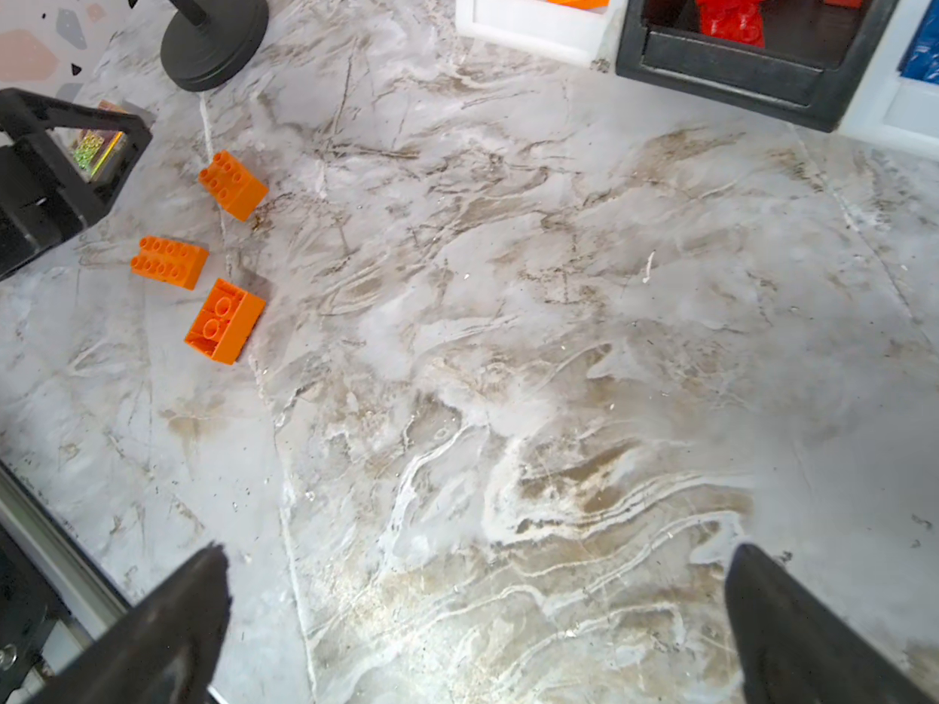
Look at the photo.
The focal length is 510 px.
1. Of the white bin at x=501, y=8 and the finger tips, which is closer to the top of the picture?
The white bin at x=501, y=8 is closer to the top edge than the finger tips.
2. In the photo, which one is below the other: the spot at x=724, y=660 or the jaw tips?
The spot at x=724, y=660 appears below the jaw tips in the photo.
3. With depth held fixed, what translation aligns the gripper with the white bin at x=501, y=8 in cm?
Move the gripper 2.0 centimetres right and 9.0 centimetres up.
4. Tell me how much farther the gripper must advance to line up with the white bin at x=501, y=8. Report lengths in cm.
Around 31.3 centimetres forward.
